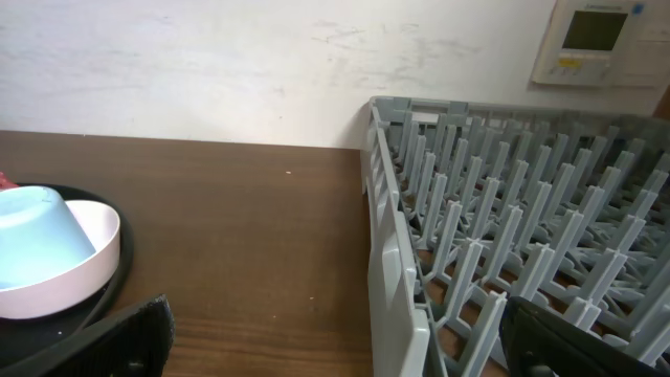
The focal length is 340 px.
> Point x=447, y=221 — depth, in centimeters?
30.0 cm
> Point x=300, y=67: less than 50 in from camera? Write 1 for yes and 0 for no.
1
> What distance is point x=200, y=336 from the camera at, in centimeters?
27.6 cm
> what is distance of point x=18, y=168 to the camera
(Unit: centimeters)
49.8 cm
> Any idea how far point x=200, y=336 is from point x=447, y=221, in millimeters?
230 mm
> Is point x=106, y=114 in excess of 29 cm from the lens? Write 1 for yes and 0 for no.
1
